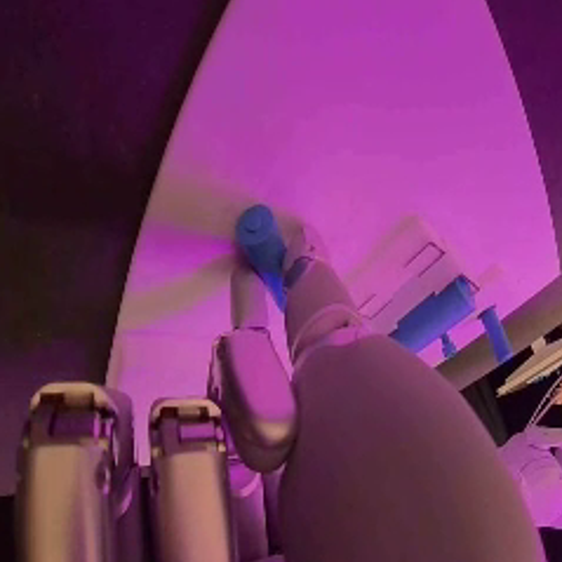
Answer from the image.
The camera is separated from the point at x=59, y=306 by 4.6 in.
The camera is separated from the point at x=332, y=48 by 3.2 in.
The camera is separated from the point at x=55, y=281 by 4.3 in.
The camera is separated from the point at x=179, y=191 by 4.0 in.
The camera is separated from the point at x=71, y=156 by 3.3 in.
